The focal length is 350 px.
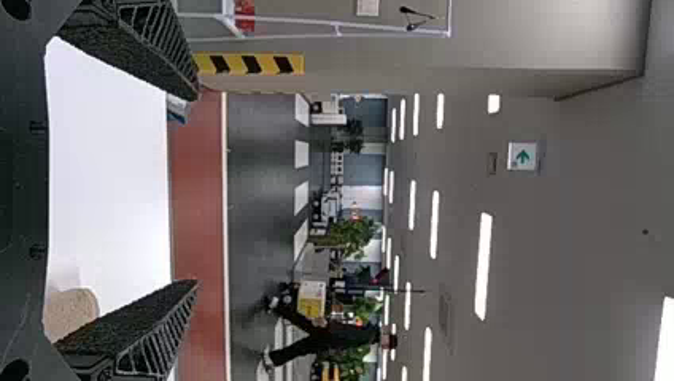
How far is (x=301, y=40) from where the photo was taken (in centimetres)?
193.7

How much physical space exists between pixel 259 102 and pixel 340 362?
27.010 feet

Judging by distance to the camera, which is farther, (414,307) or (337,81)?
(414,307)

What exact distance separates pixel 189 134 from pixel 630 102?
2781 mm

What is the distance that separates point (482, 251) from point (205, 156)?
324.9 centimetres

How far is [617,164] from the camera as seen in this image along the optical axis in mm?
2058

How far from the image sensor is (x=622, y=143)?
2.024 meters

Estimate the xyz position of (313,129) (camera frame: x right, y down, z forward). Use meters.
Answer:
(-0.646, -1.661, 9.581)

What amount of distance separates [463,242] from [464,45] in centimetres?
351.2

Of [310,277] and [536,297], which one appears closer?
[536,297]

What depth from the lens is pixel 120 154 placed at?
0.432 m

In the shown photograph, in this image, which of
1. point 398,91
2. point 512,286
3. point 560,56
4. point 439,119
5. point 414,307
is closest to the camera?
point 560,56

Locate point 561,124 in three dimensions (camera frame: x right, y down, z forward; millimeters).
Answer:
(1716, -493, 2607)

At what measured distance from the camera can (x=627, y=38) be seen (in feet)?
6.100

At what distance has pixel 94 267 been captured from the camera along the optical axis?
1.293ft

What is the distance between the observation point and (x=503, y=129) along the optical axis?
143.94 inches

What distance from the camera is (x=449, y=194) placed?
5633 millimetres

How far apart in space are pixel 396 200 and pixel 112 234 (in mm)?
9949

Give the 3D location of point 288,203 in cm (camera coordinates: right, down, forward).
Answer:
(-85.7, 26.3, 608.2)

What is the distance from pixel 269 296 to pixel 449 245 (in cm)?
291.7

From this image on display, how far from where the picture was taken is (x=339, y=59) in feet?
6.427

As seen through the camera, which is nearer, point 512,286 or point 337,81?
point 337,81

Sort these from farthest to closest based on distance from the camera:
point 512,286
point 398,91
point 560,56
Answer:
point 512,286 > point 398,91 > point 560,56
